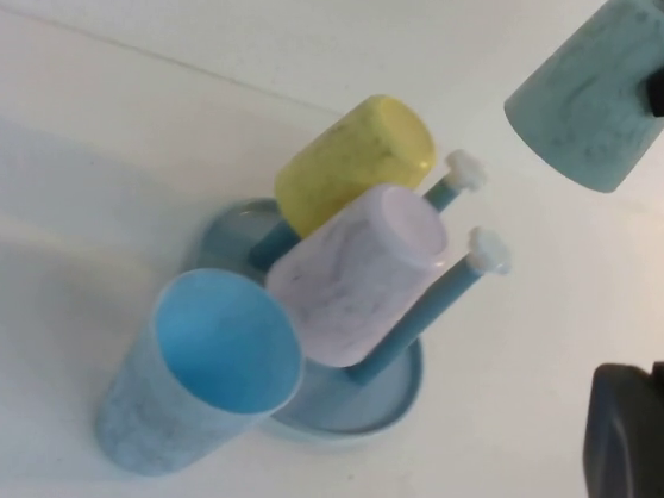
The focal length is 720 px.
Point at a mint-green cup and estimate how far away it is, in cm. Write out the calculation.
Location: (581, 112)
Opposite edges: (564, 44), (662, 129)
Span in pixels = √((662 - 564)² + (129 - 44)²) = 130 px
True span ≈ 6.5 cm
Distance = focal length · true span / span in pixels = 720 · 6.5 / 130 = 36.0 cm
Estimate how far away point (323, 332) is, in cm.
38.5
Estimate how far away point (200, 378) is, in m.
0.39
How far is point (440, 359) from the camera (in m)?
0.57
